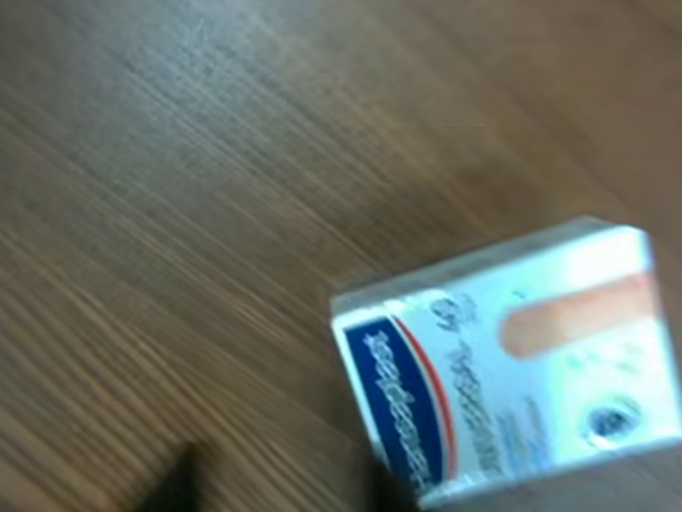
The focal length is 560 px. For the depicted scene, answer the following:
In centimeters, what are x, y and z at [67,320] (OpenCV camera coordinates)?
(-11.7, 2.7, 22.6)

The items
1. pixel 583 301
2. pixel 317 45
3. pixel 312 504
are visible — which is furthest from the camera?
pixel 312 504

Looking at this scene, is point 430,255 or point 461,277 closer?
point 461,277

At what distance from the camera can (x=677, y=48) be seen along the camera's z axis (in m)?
0.220

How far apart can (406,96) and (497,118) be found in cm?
3.6

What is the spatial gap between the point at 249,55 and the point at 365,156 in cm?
5.9

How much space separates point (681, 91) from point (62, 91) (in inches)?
9.40

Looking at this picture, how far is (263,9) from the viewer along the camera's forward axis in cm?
21.1

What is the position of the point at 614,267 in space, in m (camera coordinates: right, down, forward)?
(0.089, 0.004, 0.191)

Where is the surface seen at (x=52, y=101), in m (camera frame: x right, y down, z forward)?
(-0.116, -0.062, 0.213)

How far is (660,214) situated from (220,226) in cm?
17.3

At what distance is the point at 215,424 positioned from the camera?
235mm

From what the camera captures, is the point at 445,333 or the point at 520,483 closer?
the point at 445,333

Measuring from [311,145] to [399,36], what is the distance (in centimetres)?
5.2

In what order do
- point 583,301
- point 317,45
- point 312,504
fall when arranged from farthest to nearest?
point 312,504, point 317,45, point 583,301

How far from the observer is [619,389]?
197 millimetres

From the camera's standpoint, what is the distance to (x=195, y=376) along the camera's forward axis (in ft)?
0.758

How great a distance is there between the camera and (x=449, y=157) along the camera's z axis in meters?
0.221

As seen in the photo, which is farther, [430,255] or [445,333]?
[430,255]

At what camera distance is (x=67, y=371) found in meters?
0.230

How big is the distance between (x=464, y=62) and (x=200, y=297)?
0.139 metres

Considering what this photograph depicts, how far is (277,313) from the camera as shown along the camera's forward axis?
0.228m

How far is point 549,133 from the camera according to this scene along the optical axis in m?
0.221
